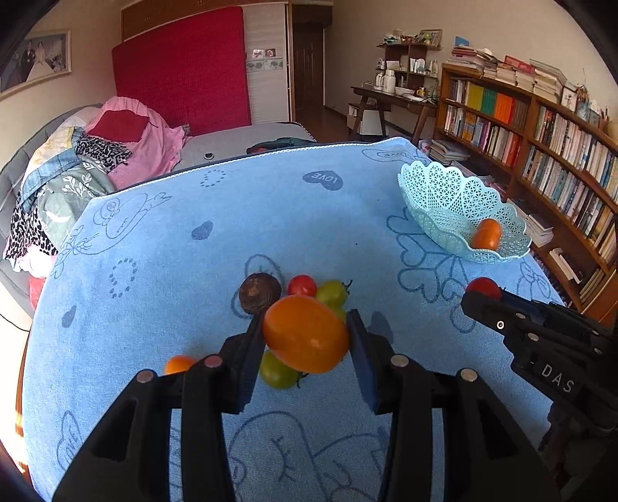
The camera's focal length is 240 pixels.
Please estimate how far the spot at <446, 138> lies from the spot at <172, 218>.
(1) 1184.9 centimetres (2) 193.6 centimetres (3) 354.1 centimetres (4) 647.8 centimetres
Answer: (2)
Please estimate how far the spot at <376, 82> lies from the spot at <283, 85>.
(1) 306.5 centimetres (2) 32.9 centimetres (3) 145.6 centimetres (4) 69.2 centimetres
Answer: (3)
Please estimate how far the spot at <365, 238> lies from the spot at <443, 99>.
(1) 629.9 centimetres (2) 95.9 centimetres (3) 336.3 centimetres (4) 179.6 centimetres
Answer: (4)
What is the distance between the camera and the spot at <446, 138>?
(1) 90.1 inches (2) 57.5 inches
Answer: (2)
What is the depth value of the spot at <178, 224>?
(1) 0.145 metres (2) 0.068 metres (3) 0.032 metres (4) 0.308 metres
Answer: (4)
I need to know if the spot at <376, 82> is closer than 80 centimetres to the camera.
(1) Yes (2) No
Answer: (2)
